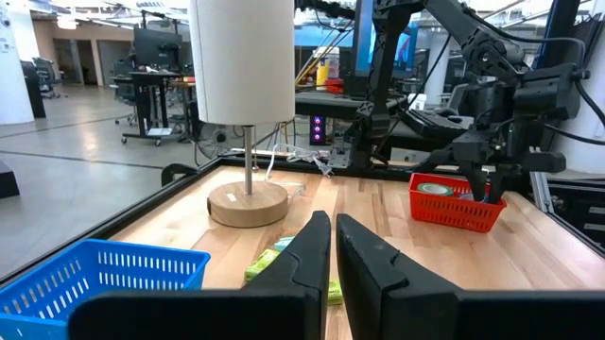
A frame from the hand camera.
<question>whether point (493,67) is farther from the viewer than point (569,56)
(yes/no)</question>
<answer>no</answer>
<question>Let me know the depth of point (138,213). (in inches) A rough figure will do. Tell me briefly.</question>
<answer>It's about 22 inches away.</answer>
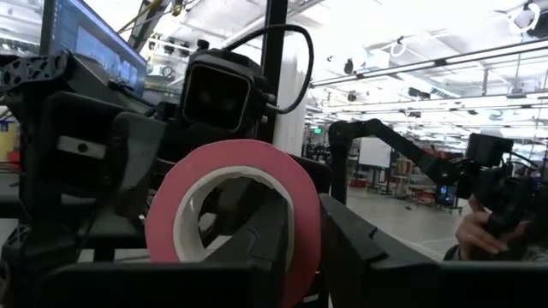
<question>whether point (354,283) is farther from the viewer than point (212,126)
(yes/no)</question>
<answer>no</answer>
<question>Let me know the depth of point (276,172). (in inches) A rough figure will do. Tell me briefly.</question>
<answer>It's about 4 inches away.</answer>
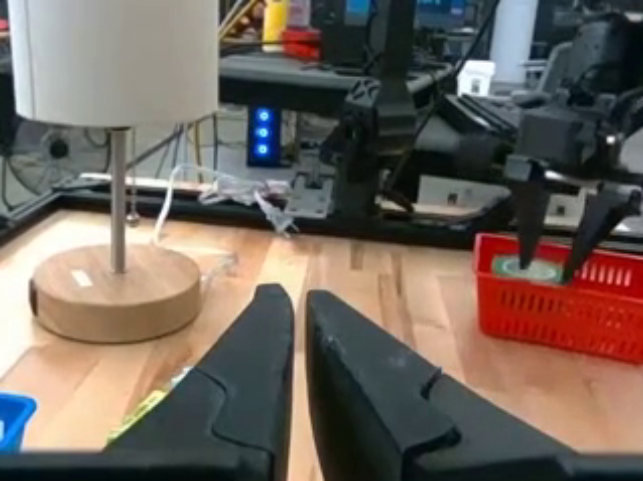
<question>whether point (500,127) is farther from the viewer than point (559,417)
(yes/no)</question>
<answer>yes</answer>
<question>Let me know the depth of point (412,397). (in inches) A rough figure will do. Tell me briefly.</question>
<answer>It's about 3 inches away.</answer>
